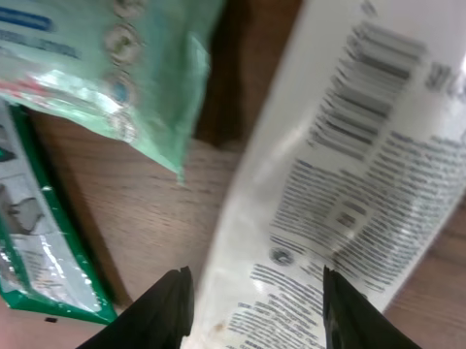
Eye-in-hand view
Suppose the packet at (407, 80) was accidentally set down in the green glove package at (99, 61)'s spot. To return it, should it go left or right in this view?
Right.
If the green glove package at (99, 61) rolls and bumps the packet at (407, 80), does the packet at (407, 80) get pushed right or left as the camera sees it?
Right.
